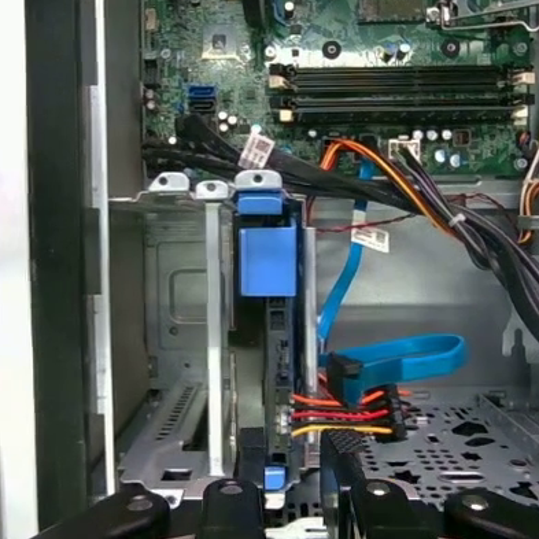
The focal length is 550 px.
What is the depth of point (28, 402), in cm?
37.6
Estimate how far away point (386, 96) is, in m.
0.339
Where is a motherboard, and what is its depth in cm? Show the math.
Pixel: (295, 30)
Edges: (144, 42), (531, 42)
Size in the image = 531 - 144 = 387 px
Real size ≈ 24.5 cm
Distance from the camera = focal length × real size / size in the image = 550 × 24.5 / 387 = 34.8 cm
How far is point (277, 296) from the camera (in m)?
0.214
